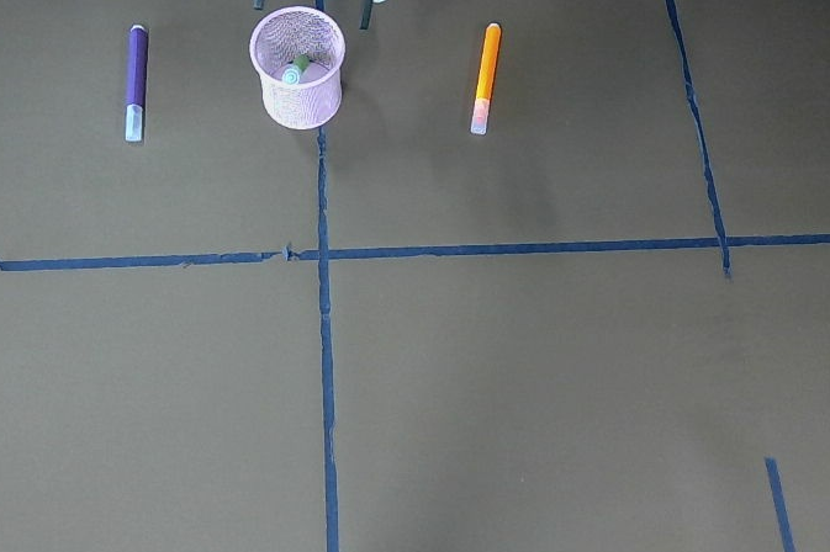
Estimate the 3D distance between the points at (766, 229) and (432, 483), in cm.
42.3
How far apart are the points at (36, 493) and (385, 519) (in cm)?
30.3
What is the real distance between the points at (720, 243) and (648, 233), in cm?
7.4
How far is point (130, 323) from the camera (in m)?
0.801
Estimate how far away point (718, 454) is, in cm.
77.0
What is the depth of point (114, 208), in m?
0.844
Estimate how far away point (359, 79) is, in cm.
91.4
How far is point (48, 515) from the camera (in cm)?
73.0
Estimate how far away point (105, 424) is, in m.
0.762
